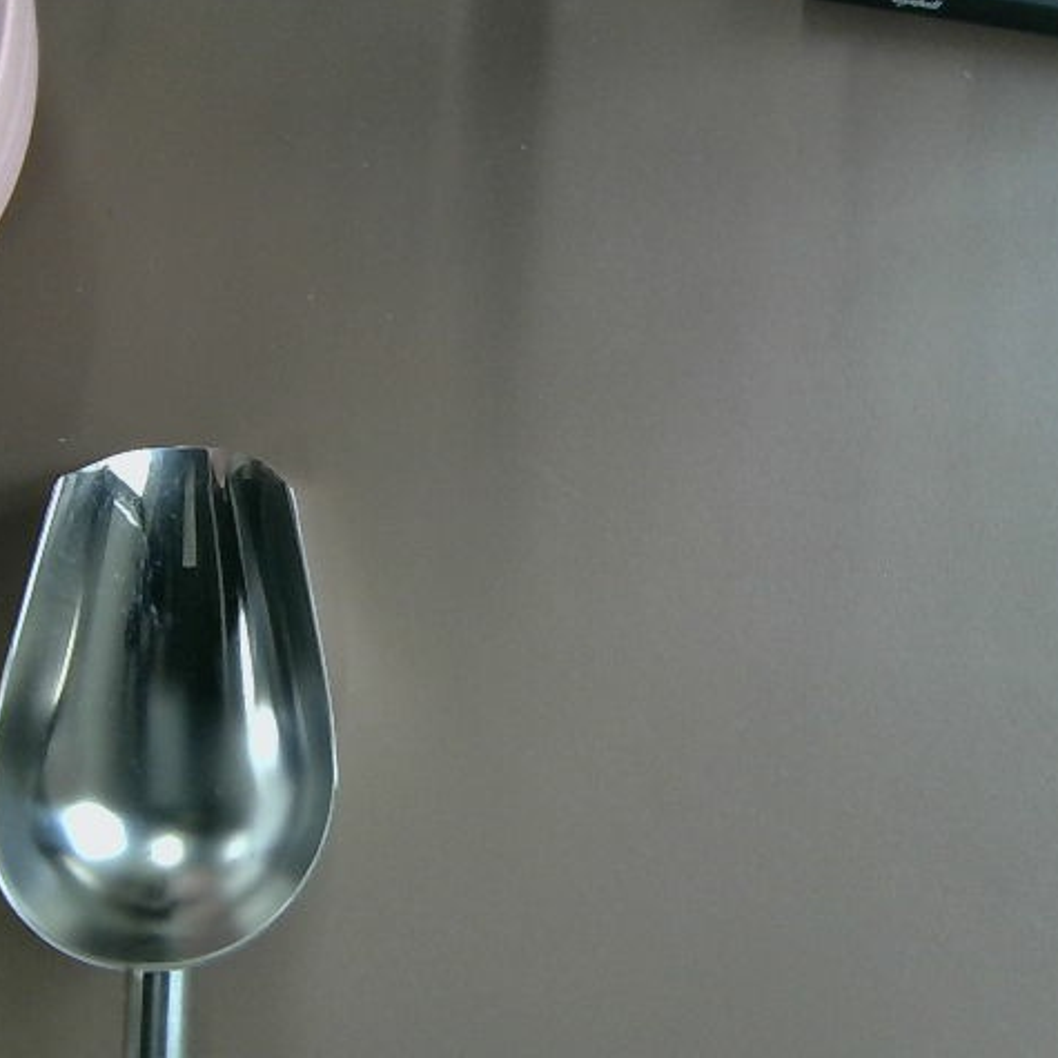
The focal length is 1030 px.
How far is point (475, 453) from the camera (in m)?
0.325
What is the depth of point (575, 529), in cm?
32.6
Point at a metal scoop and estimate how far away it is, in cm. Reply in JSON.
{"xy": [161, 774], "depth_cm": 29.6}
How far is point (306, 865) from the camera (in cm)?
28.3
